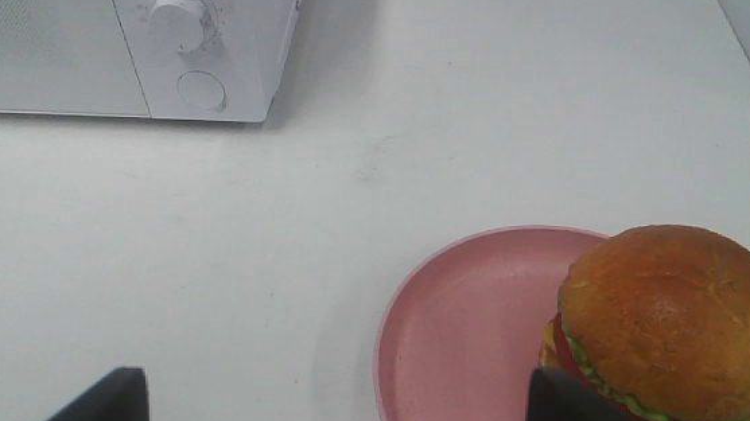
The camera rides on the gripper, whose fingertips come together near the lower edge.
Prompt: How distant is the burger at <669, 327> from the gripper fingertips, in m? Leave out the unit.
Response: 0.220

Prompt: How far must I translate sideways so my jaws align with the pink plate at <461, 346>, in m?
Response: right: 0.078

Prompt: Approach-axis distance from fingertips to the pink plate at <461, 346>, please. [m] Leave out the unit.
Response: 0.249

